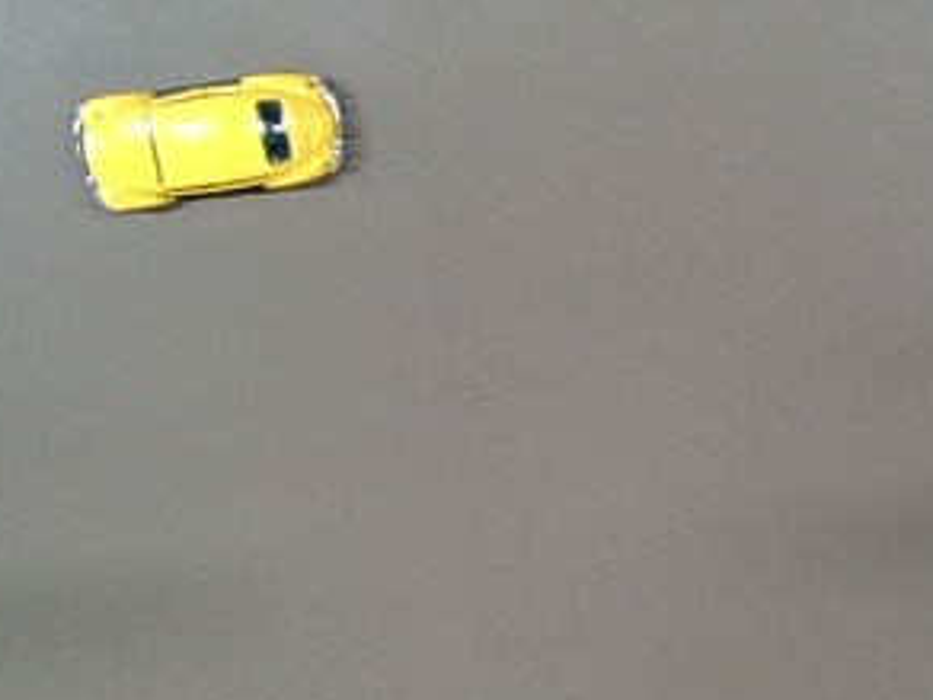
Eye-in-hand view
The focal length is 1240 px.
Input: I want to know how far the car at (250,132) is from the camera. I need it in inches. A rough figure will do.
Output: 19 in
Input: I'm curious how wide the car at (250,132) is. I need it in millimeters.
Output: 43 mm
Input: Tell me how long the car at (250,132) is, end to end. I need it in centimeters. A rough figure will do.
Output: 11 cm
